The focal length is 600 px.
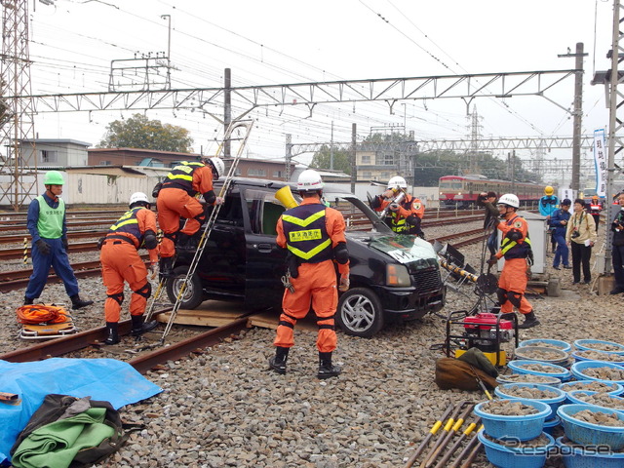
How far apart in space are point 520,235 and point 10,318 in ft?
22.7

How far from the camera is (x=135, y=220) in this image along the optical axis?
22.7 ft

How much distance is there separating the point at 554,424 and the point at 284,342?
2.59m

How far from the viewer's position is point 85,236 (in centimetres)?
1970

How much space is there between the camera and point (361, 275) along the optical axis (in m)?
7.08

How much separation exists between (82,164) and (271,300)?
2244 inches

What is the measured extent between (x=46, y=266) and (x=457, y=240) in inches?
696

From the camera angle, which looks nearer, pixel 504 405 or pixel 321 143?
pixel 504 405

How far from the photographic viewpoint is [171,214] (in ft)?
23.8

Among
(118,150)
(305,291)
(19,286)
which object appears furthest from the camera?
(118,150)

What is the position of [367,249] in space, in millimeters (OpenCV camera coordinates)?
(662, 181, 7176)

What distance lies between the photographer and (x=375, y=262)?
23.1 ft

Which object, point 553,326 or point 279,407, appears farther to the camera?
point 553,326

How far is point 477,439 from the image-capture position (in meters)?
4.27

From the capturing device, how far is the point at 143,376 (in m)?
5.48

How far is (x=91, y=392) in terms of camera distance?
4.84m

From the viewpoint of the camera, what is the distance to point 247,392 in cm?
528

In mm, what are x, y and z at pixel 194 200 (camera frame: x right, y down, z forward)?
(-1435, -411, 7297)

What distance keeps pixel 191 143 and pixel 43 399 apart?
75.2 m

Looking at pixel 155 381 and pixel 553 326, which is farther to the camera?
pixel 553 326

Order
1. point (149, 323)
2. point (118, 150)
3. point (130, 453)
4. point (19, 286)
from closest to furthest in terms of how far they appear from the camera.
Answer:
point (130, 453) → point (149, 323) → point (19, 286) → point (118, 150)

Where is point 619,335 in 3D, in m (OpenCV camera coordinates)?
(3.96, 1.31, 7.70)

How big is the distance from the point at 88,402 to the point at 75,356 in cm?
239
